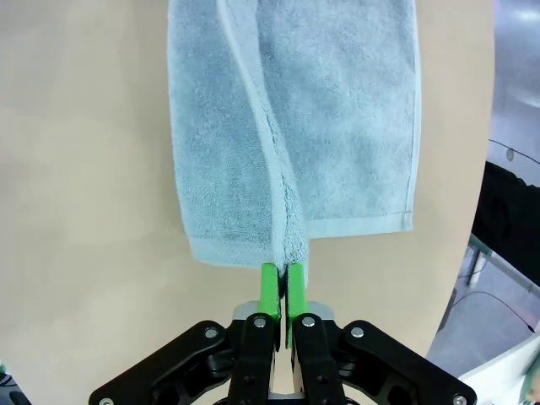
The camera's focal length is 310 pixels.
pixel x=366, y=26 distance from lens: 20.5 centimeters
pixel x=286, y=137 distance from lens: 22.5 centimeters
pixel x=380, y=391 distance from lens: 8.5 centimeters
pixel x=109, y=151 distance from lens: 20.6 centimeters
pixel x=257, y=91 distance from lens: 16.0 centimeters
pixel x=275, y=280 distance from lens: 13.0 centimeters
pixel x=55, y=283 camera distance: 23.3 centimeters
